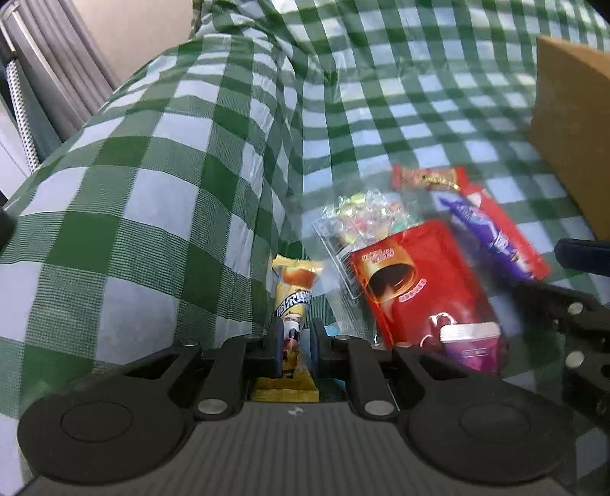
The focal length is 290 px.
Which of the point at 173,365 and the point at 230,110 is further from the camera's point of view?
the point at 230,110

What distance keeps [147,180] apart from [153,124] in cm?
5.0

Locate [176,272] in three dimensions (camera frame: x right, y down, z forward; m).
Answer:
(-0.051, 0.008, 0.112)

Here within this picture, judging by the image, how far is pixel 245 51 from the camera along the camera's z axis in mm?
258

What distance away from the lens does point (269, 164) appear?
0.749 feet

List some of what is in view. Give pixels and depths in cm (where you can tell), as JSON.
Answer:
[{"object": "green checked cloth", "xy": [160, 160], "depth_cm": 12.6}, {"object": "red bar", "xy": [427, 177], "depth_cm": 23.0}, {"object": "box wall", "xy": [572, 126]}, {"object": "purple packet", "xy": [492, 237], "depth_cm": 16.2}, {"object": "clear candy bag", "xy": [362, 221]}, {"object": "yellow snack packet", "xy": [294, 290], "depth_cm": 15.8}]

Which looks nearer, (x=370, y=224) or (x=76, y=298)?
(x=76, y=298)

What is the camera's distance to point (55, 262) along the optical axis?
77mm

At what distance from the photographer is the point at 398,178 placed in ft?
0.805

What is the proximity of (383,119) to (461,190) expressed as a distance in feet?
0.531

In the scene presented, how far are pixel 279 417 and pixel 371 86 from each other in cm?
43.3

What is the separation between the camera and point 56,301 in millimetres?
70

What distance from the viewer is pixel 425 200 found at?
230 mm

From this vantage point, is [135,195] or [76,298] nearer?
[76,298]

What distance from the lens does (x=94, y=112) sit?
51.1 cm

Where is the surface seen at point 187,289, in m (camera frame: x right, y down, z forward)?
(-0.047, 0.015, 0.115)

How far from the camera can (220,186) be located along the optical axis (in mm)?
152

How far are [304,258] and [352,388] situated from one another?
6.72 inches
